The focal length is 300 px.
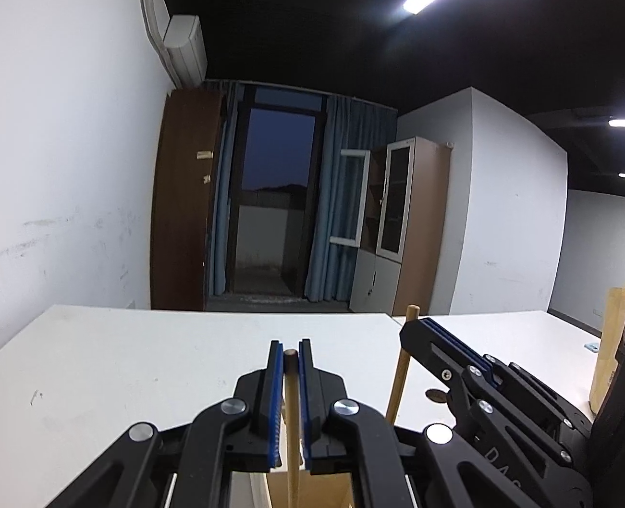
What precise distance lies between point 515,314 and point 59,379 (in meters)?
1.638

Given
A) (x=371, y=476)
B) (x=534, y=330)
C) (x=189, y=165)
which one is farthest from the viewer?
(x=189, y=165)

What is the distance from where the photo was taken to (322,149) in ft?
10.120

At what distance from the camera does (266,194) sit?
3.177m

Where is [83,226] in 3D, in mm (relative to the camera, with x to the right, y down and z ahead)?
(-920, -137, 934)

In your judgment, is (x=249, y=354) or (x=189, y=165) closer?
(x=249, y=354)

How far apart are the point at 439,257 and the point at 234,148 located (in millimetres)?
2294

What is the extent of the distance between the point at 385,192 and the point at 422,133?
2.550ft

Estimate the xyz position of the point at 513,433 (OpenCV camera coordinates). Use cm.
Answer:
(7.8, 6.5, 7.7)

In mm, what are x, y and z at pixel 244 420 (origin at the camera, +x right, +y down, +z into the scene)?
(-19, 47, 72)

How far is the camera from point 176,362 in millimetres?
528

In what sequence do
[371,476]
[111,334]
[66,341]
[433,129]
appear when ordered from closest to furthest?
[371,476] < [66,341] < [111,334] < [433,129]

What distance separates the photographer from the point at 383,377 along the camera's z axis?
582 millimetres

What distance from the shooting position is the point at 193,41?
1518 mm

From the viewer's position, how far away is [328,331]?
0.800 m

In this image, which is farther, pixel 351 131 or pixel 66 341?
pixel 351 131

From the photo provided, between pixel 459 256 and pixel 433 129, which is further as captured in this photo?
pixel 433 129

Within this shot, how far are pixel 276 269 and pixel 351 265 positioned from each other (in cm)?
87.2

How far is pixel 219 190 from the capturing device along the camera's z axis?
2.860 meters

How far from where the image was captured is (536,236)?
214.9cm

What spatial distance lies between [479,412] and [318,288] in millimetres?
3037

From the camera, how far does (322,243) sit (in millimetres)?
3062

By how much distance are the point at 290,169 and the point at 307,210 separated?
0.496 metres
